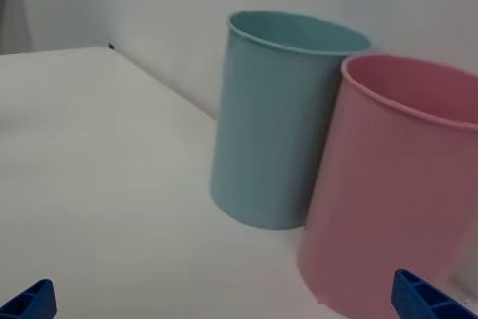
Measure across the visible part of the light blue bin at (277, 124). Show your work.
Real span: about 26.8 cm
Edges: (237, 220), (305, 14)
Apparent span = sqrt((305 - 237)^2 + (220 - 14)^2) = 217 px
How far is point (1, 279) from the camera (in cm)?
42.1
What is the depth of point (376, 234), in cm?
38.9
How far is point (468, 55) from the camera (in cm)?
43.8
